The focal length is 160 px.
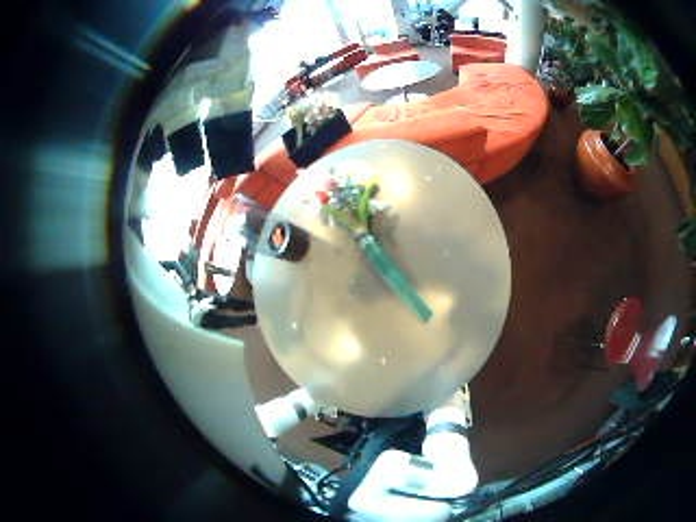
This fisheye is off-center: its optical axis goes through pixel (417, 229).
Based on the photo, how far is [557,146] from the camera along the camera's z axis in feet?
4.22

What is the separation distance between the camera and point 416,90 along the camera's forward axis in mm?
2500

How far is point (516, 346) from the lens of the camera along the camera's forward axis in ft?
2.76

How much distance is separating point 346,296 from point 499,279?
390 mm

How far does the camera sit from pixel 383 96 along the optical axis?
2.66m

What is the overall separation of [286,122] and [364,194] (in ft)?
15.26

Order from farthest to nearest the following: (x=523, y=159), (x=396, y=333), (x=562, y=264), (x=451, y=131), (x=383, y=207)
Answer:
(x=523, y=159)
(x=562, y=264)
(x=451, y=131)
(x=383, y=207)
(x=396, y=333)

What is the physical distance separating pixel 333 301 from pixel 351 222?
225 millimetres

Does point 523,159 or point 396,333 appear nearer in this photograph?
point 396,333

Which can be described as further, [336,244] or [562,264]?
[562,264]

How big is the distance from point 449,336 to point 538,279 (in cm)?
102.0

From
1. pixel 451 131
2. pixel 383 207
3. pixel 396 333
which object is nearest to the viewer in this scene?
pixel 396 333

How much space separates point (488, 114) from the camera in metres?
1.03

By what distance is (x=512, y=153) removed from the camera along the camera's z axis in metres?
1.02

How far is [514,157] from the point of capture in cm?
108.9

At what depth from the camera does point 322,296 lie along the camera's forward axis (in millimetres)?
409

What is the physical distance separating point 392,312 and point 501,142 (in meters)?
1.12

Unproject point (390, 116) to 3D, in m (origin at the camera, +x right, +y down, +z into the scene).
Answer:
(-0.231, -0.957, 1.193)

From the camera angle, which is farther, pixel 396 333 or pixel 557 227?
pixel 557 227

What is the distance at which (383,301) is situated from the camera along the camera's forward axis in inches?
14.93

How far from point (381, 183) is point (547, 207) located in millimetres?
1336

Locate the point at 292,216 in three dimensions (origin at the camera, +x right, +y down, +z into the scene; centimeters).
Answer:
(-48.2, -5.2, 53.0)

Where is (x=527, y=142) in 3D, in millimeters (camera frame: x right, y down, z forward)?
(846, -676, 1013)
